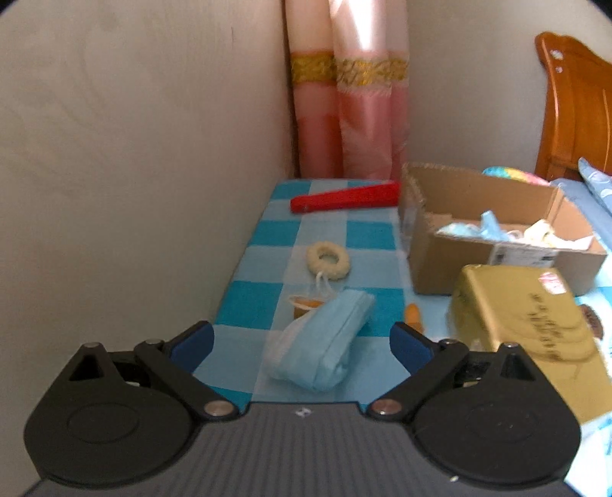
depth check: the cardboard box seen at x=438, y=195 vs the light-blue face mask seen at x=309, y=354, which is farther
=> cardboard box
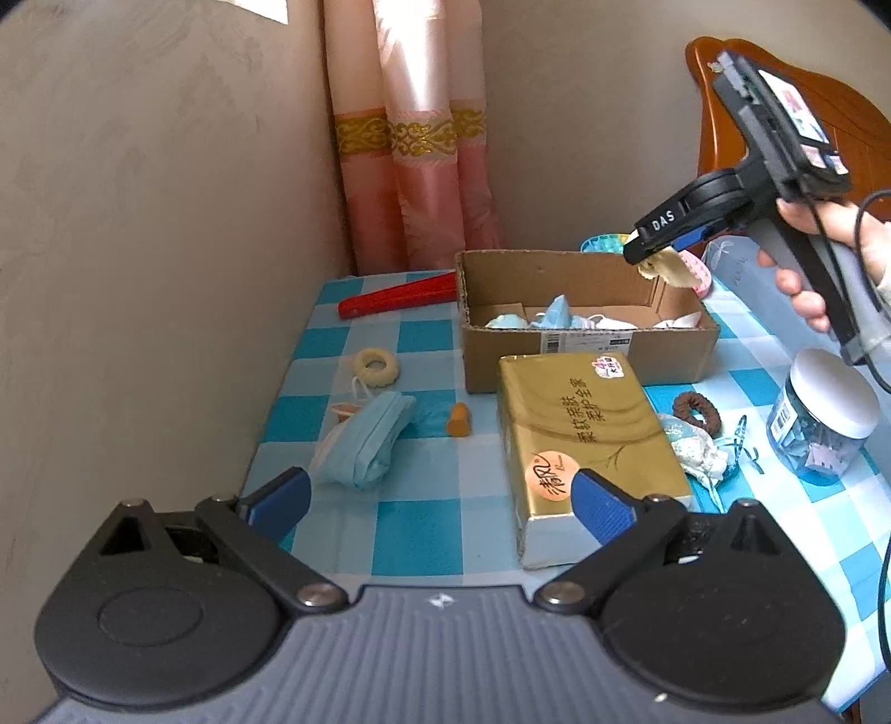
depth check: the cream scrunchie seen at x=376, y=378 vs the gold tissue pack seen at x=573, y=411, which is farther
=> cream scrunchie
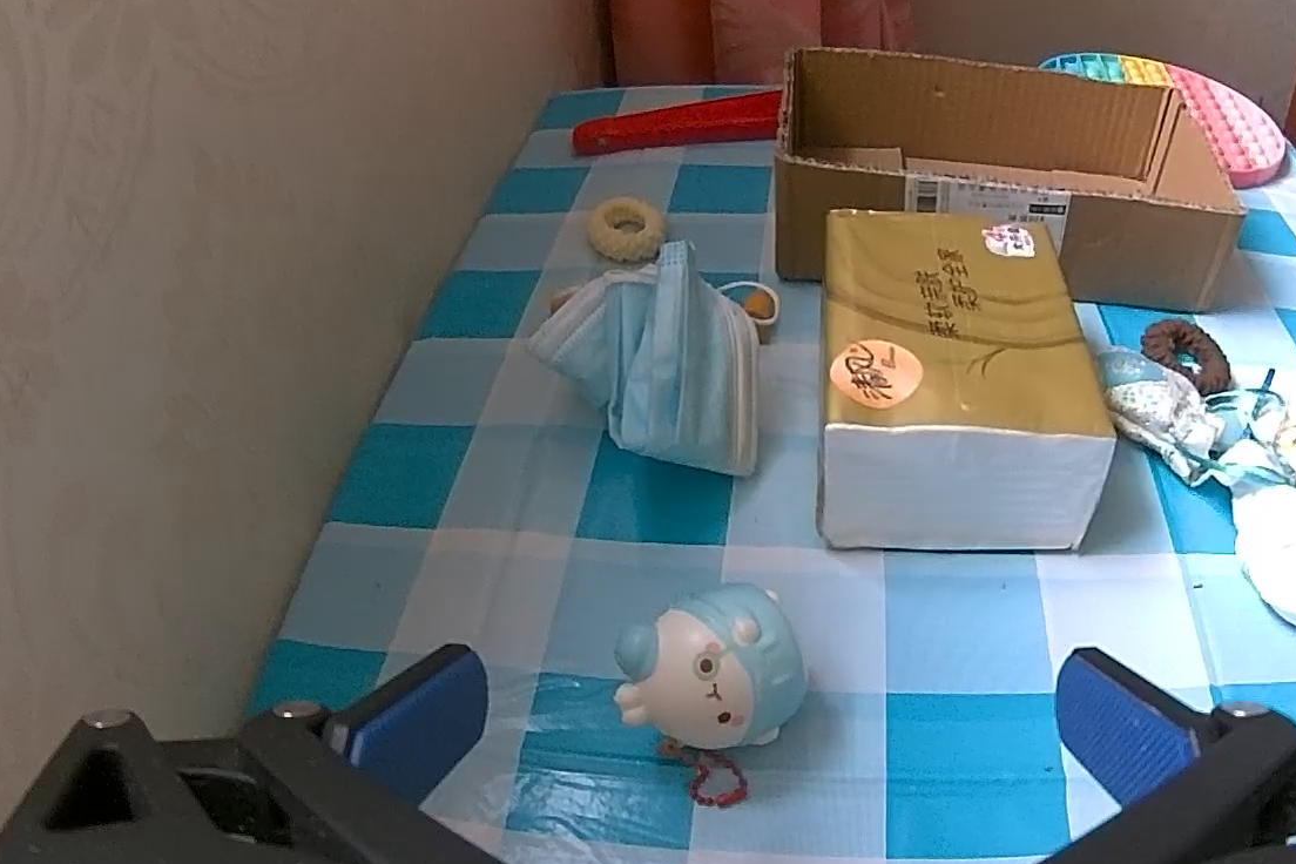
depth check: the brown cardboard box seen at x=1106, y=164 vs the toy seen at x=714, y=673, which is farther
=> brown cardboard box
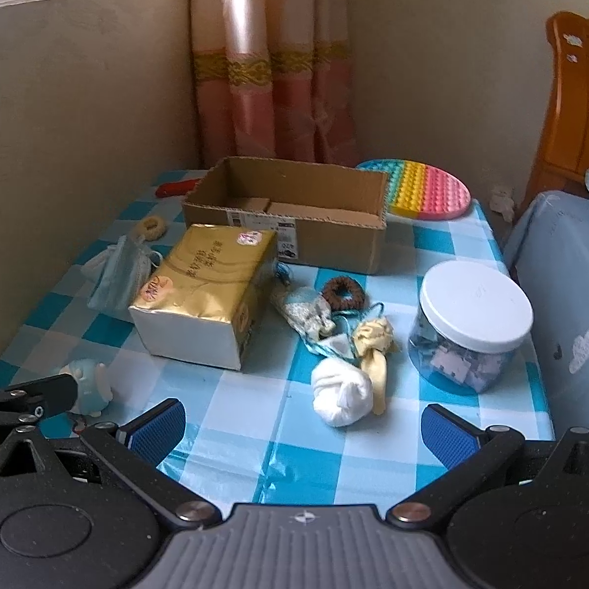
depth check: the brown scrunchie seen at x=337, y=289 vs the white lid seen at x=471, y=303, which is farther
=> brown scrunchie
